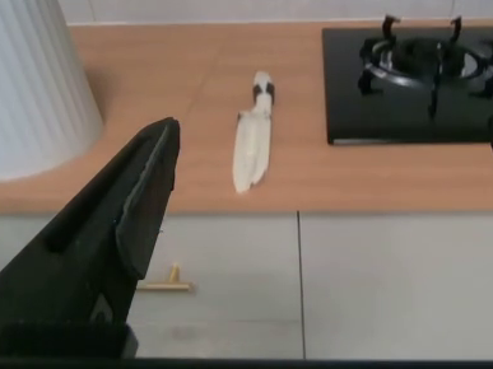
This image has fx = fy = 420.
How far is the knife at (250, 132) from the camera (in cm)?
49.6
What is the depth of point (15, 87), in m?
0.421
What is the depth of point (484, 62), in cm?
65.1
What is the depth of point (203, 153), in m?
0.472
